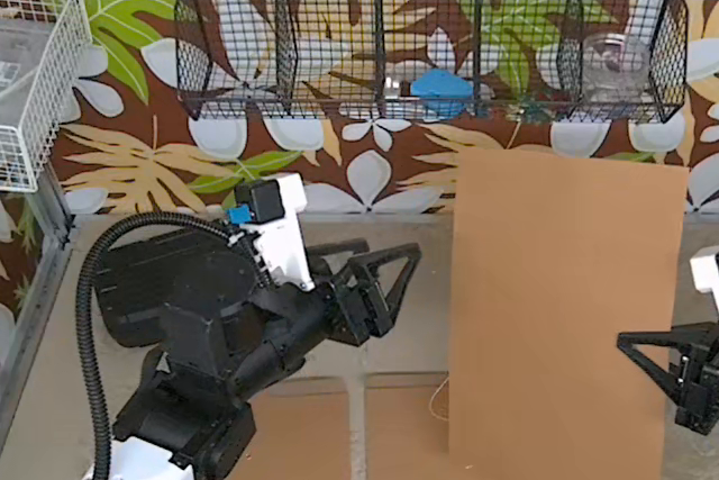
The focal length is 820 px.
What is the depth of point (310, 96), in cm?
110.9
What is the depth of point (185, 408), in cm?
59.5
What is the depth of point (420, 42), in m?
1.00
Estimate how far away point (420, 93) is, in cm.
96.2
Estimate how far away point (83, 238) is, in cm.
122.1
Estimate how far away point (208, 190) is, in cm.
124.3
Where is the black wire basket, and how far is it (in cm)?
(454, 29), 101.1 cm
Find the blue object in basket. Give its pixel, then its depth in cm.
(444, 94), 95.4 cm
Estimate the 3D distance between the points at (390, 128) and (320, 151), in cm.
10.7
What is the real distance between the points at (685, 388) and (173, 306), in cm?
41.0
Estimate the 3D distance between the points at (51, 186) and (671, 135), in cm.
89.9
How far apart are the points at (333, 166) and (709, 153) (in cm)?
54.3
